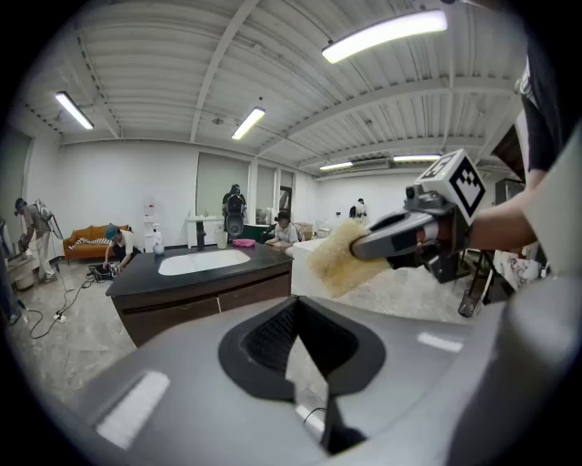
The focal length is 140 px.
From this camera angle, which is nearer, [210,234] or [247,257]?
[247,257]

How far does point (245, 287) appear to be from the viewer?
55.5 cm

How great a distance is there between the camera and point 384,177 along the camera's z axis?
3817 mm

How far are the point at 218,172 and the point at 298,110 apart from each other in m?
2.69

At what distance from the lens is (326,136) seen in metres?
2.91

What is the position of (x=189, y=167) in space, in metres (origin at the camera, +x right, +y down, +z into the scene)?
(-2.659, -1.657, 2.844)

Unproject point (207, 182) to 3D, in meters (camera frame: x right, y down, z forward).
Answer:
(-2.348, -1.374, 3.304)

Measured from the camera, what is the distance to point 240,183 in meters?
3.96

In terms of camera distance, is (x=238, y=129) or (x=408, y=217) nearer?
(x=408, y=217)

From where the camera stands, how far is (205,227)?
298.2cm

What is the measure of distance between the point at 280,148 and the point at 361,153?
2312 millimetres

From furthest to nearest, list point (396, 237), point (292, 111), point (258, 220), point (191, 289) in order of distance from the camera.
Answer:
point (258, 220), point (292, 111), point (191, 289), point (396, 237)

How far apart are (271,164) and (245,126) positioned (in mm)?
2415

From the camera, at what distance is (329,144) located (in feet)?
10.74

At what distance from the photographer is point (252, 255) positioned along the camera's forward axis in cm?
73.9

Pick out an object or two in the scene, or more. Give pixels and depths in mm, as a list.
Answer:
- cup [222, 238]: 802 mm

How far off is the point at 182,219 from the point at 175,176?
3.656 feet

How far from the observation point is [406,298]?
139.0 cm
